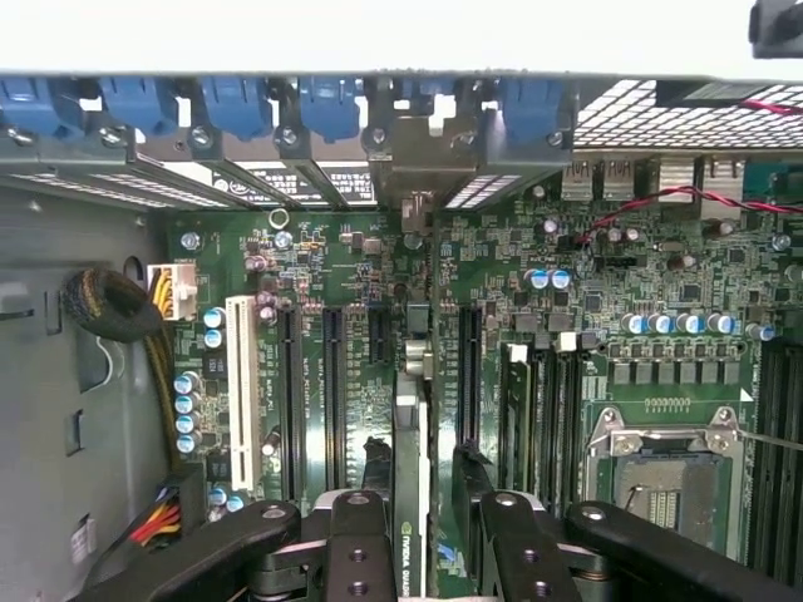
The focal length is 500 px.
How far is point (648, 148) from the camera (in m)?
0.184
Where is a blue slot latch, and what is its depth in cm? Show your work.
Position in the image: (326, 107)
Opposite edges: (300, 109), (359, 109)
Apparent size = 359 − 300 = 59 px
Actual size ≈ 1.2 cm
Depth = focal length × actual size ÷ apparent size = 500 × 1.2 ÷ 59 = 10.2 cm
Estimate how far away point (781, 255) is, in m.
0.228
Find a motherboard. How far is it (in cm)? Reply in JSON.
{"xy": [604, 302], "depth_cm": 22.7}
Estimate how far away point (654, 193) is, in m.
0.191
